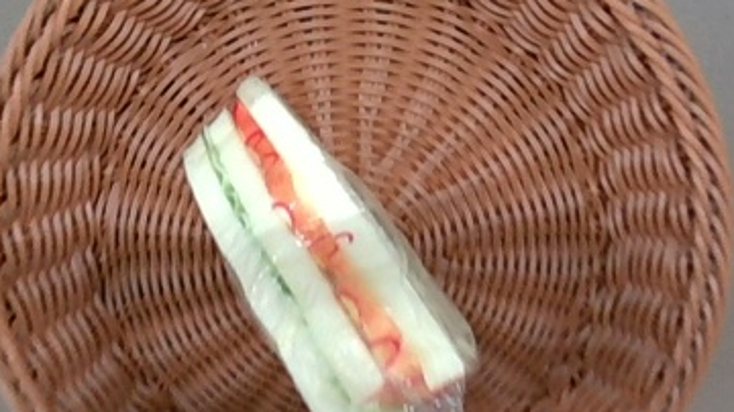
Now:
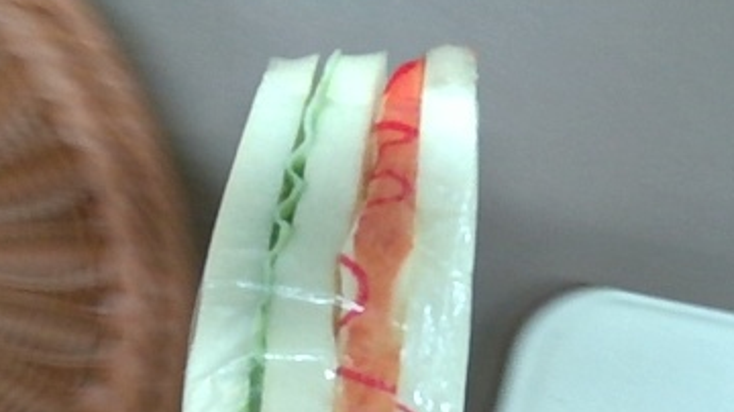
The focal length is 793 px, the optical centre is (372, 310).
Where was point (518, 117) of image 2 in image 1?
out of view
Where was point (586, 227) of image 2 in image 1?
out of view
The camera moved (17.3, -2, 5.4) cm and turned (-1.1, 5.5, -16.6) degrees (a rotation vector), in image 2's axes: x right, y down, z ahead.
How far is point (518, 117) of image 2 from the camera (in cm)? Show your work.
Same point in image 1: out of view, so can't triangulate
Depth ≈ 29.5 cm
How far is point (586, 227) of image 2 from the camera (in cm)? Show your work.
Same point in image 1: out of view, so can't triangulate
Depth ≈ 30.7 cm
